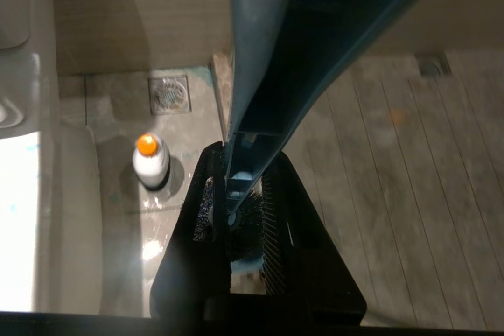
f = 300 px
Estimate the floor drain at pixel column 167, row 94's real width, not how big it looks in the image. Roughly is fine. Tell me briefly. Just about 96 mm.
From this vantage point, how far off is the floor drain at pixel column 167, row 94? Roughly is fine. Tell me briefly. 739 mm, roughly.
